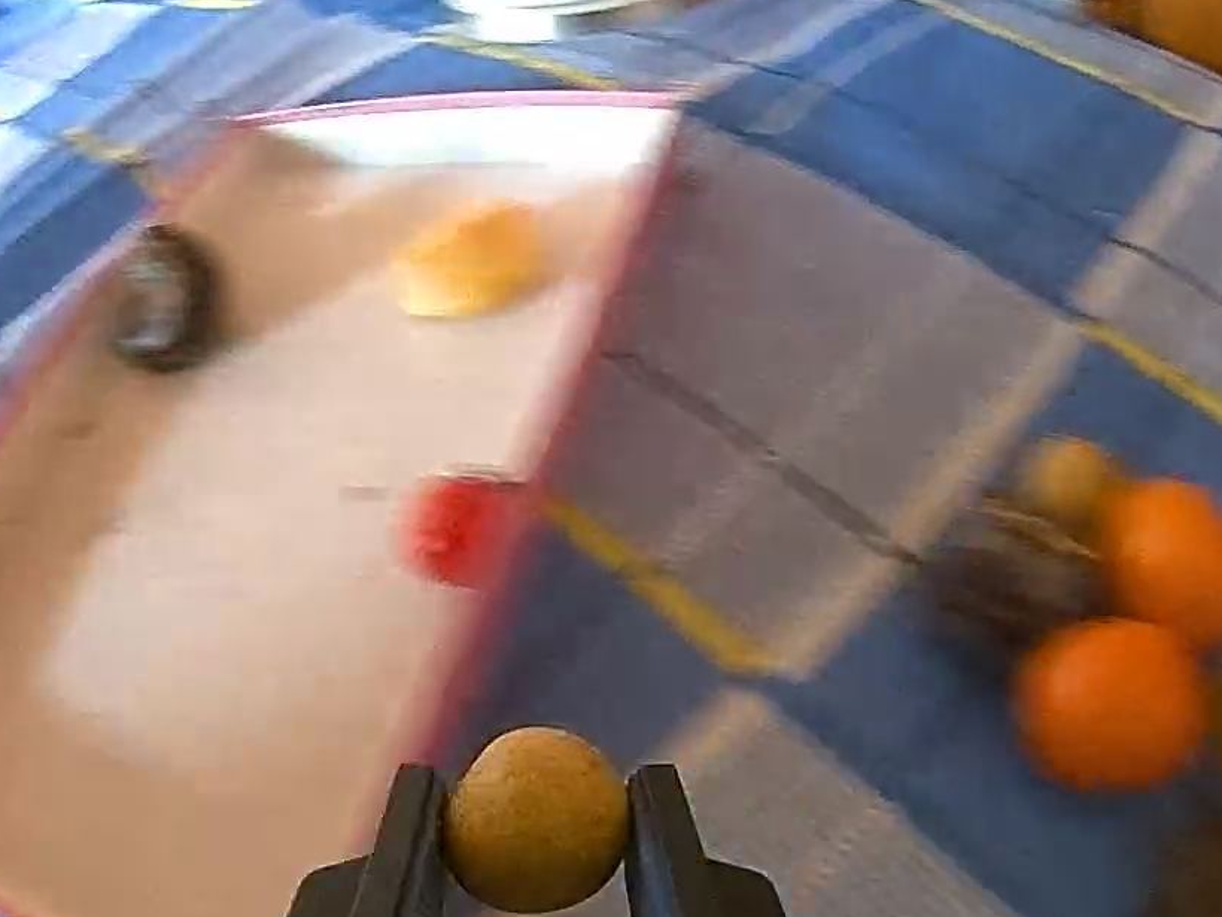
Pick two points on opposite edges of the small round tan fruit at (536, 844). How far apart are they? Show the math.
Actual size ≈ 2.4 cm
Edges: (536, 728), (536, 914)
Apparent size = 914 − 728 = 186 px
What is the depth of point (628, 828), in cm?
11.1
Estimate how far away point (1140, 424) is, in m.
0.216
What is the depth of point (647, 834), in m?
0.105
